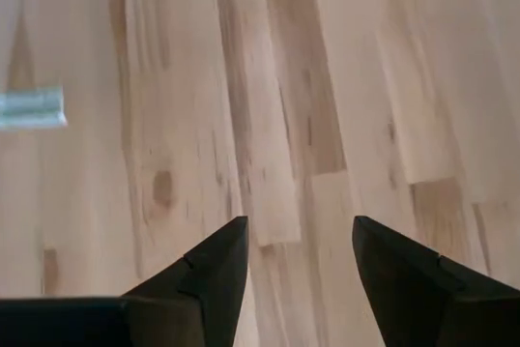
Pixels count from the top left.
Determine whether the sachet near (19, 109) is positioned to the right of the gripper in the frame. no
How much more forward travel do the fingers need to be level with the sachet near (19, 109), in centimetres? 19.4
